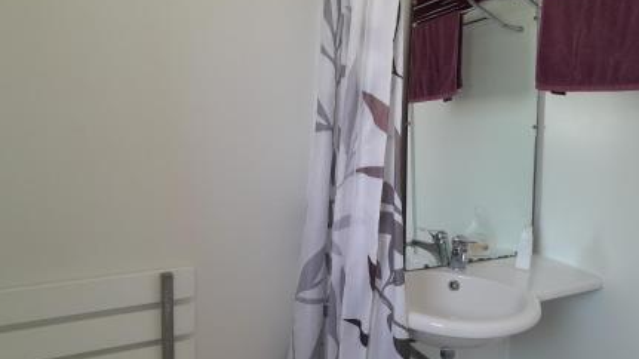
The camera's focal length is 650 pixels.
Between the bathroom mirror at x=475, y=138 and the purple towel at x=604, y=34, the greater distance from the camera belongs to the bathroom mirror.
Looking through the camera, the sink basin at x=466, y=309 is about 224.6 cm away.
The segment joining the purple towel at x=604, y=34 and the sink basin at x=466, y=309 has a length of 101.7 cm.
